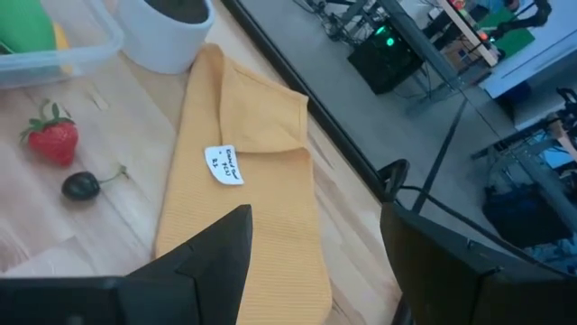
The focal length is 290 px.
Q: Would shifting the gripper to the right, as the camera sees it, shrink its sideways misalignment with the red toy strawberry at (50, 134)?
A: No.
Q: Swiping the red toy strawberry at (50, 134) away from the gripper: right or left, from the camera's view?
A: Left.
